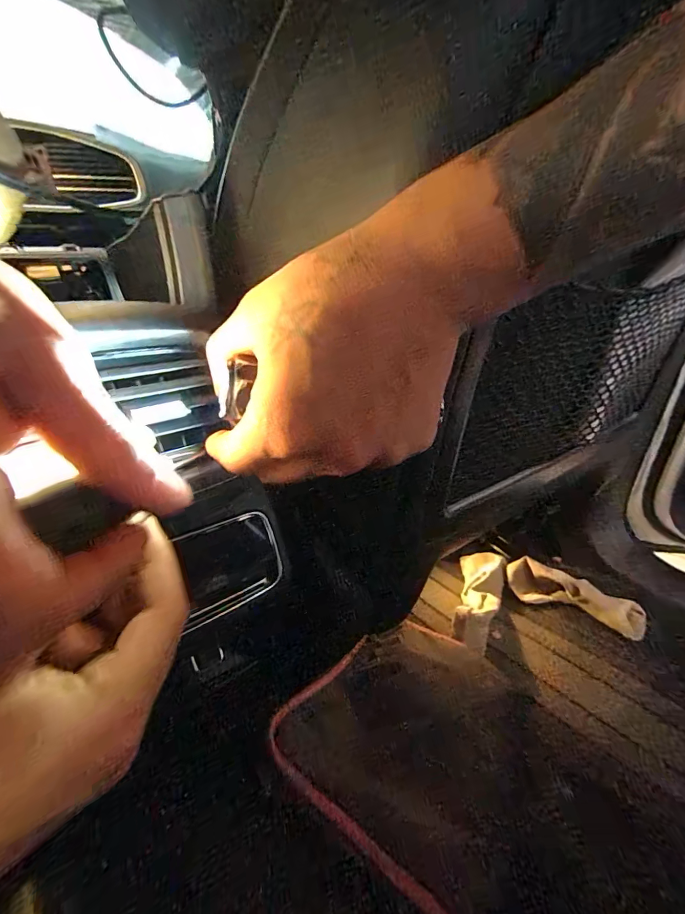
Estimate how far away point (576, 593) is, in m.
0.621
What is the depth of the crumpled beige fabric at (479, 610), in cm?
64.2
